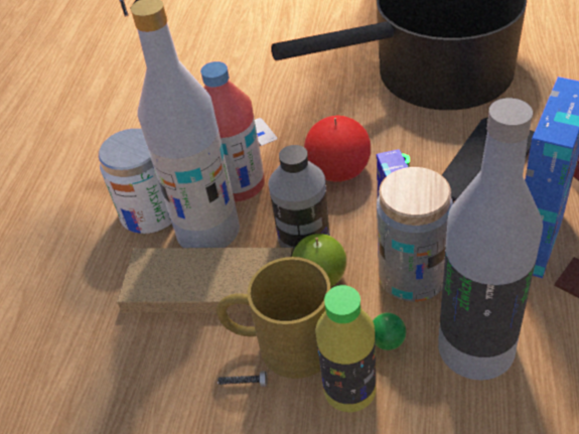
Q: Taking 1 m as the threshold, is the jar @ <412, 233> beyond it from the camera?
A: no
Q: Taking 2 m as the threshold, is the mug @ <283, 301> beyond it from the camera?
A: no
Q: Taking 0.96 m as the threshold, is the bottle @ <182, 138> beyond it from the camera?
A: no
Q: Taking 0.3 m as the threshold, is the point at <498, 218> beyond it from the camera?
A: yes
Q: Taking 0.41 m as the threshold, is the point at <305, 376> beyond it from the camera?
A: yes
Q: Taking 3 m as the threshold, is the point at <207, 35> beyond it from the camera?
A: no
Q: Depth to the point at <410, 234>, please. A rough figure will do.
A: 0.69 m
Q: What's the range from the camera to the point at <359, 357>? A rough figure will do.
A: 0.63 m
